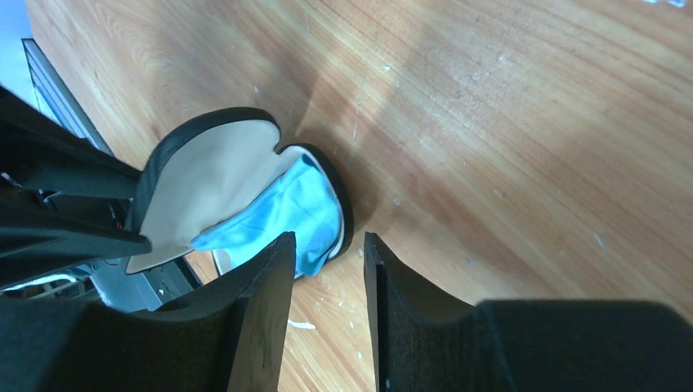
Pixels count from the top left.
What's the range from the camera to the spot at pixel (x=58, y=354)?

It's roughly 3 cm from the lens.

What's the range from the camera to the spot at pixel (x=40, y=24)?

It's roughly 45 cm from the lens.

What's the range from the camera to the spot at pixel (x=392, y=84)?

It's roughly 14 cm from the lens.

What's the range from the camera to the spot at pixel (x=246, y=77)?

It's roughly 20 cm from the lens.

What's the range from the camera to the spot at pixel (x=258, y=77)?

It's roughly 19 cm from the lens.

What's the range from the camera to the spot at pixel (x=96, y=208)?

It's roughly 40 cm from the lens.

